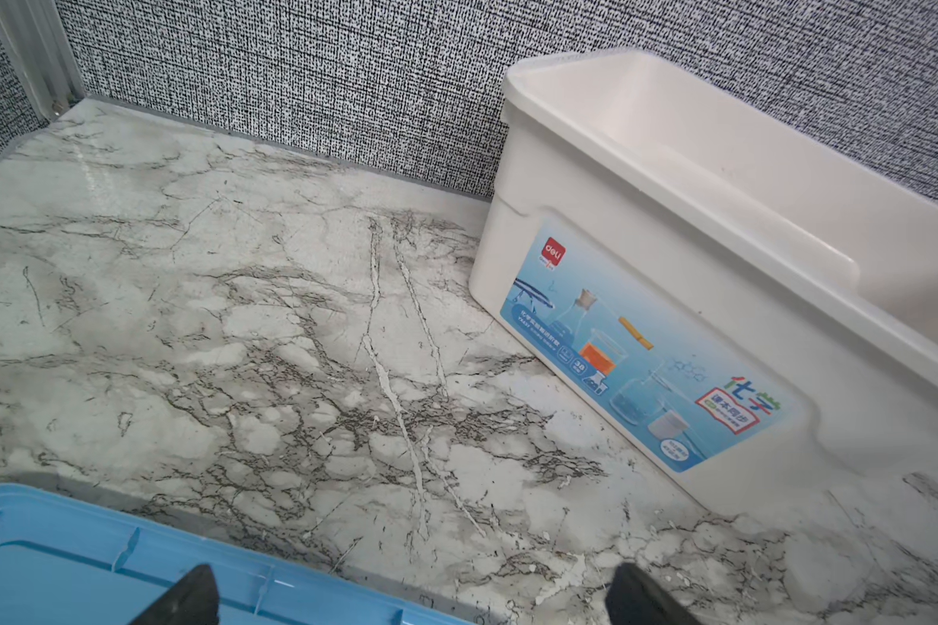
### To push the white tub near (764, 265) off the farther of the photo's left and right edges, which side of it do I poke, right or left?
(A) right
(B) left
(A) right

### Which side edge, right or left, could the blue lid near (16, 574) reach only after the longer sideways trip?
(A) left
(B) right
(B) right

